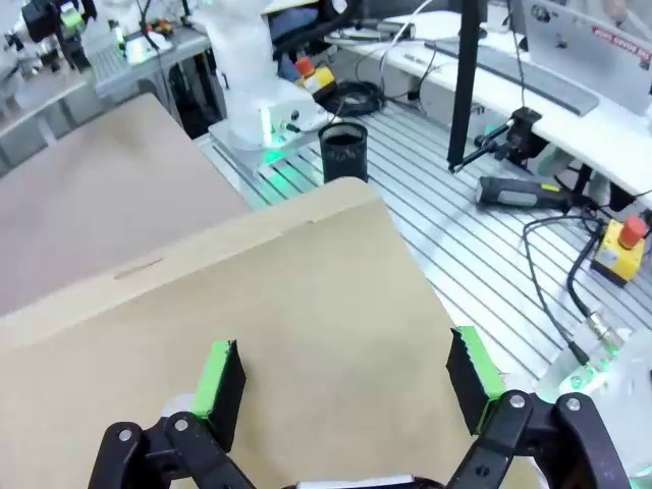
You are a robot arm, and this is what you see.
Looking at this photo, what's the depth of the surface at (628, 168)? Measure in inches. Digits only. 19.6
Looking at this photo, what's the depth of the surface at (484, 220)? Measure in inches. Digits only. 22.5
Looking at this photo, what's the depth of the surface at (552, 360)? Measure in inches. Digits only. 16.0
Looking at this photo, what's the depth of the surface at (556, 275)? Measure in inches. Digits only. 19.2
